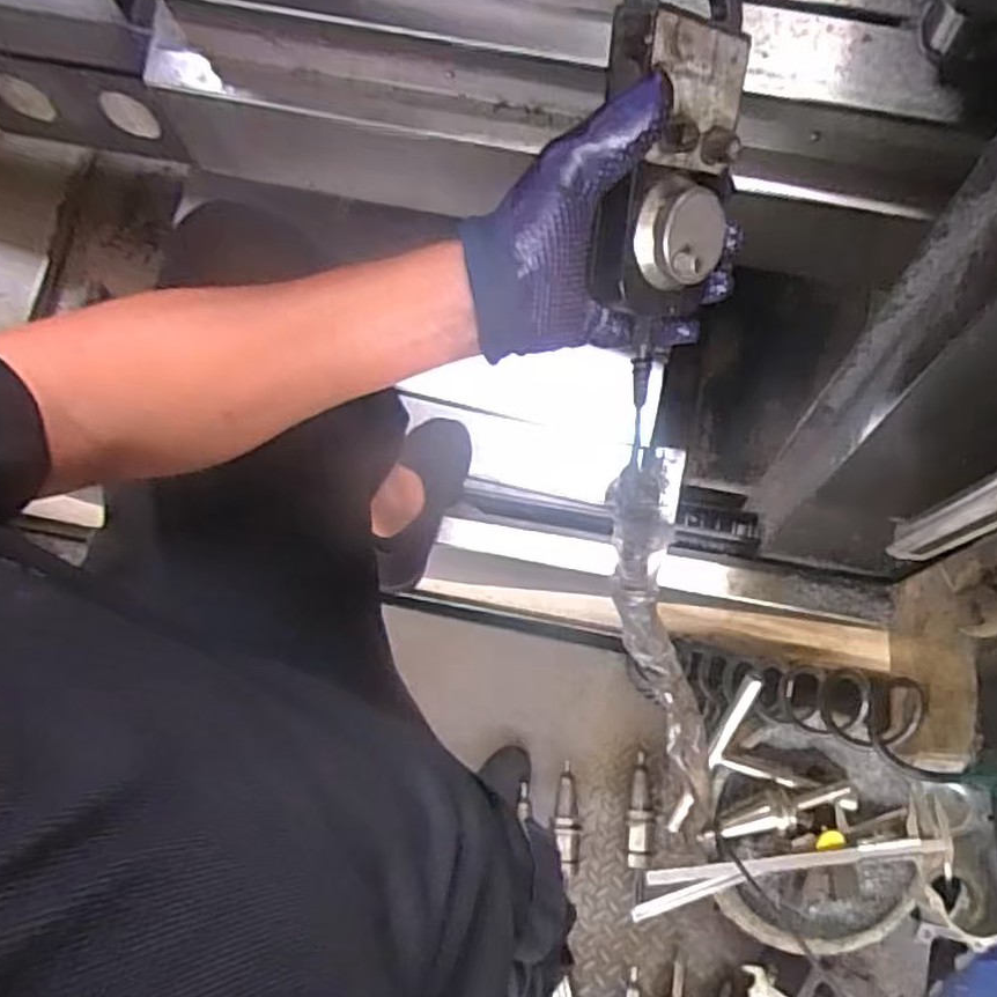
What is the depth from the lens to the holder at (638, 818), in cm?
135.3
